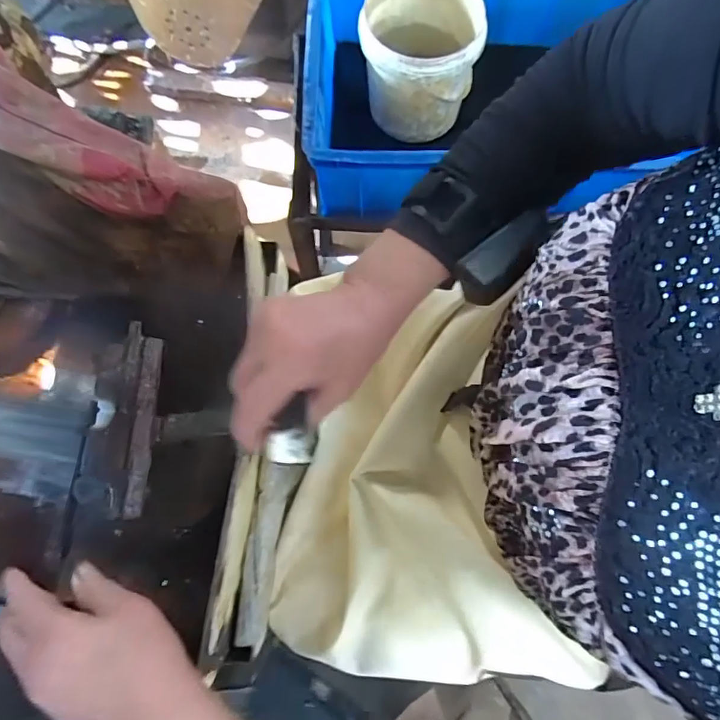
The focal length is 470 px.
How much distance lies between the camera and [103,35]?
151.3 centimetres

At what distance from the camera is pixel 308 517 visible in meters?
0.557

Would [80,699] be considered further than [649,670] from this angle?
Yes

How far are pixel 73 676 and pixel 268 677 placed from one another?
0.113 meters

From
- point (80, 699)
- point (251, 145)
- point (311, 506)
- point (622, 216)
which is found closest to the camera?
point (622, 216)

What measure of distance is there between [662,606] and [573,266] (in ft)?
0.511

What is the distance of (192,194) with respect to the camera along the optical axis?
0.449 meters

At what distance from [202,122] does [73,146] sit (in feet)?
4.028

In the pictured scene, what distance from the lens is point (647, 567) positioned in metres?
0.188

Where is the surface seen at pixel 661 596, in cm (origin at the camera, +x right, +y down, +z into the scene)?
(11.8, 9.2, 18.4)

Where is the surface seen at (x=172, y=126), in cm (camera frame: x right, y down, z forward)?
(-57.9, -72.4, 147.4)

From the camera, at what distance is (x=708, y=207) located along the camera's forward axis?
0.215m

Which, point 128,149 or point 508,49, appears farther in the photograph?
point 508,49

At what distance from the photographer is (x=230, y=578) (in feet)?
1.475

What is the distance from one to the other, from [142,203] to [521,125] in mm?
349

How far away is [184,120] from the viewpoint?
4.858 ft

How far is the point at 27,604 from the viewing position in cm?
30.0

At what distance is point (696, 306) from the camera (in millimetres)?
201

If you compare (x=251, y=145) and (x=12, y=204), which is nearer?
(x=12, y=204)

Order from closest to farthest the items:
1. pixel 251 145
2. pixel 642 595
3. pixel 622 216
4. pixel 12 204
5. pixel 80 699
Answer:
pixel 642 595 < pixel 622 216 < pixel 80 699 < pixel 12 204 < pixel 251 145

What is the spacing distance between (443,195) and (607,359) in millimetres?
154

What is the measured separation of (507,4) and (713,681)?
2.776ft

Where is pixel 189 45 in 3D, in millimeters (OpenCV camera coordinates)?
(-460, -851, 1280)
